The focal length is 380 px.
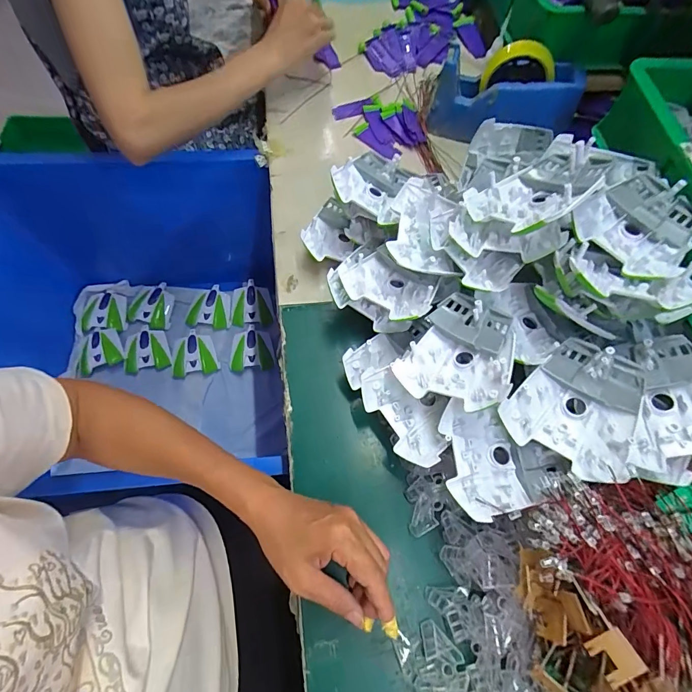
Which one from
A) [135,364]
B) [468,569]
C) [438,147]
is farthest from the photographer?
[135,364]

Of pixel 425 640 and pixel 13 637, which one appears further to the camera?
pixel 425 640

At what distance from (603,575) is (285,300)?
14.81 inches

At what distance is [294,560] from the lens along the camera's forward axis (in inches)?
11.67

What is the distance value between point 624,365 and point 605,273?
0.268ft

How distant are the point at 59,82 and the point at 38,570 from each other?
2.387 ft

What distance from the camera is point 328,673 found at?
31.3cm

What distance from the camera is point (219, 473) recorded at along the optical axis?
0.34 meters

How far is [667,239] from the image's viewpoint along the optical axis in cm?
33.3

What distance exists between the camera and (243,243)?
0.70 m

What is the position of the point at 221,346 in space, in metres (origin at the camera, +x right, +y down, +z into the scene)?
(-0.274, 0.002, 0.827)

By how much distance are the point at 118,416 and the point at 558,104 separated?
649mm

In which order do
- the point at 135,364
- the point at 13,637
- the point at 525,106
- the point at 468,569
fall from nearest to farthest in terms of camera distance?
the point at 13,637, the point at 468,569, the point at 525,106, the point at 135,364

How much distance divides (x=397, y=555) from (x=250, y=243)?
0.57 meters

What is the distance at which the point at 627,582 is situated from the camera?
253 mm

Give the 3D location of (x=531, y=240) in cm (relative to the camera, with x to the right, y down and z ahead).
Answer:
(17.4, -9.9, 35.4)

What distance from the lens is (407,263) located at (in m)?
0.38

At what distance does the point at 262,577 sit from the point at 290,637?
80 mm

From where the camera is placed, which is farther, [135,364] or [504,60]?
[135,364]

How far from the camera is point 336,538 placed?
0.29 meters

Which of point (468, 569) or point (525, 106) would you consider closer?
point (468, 569)

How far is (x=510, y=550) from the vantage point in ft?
1.07

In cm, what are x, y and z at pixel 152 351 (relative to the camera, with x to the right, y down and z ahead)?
(-40.9, 1.1, 79.7)
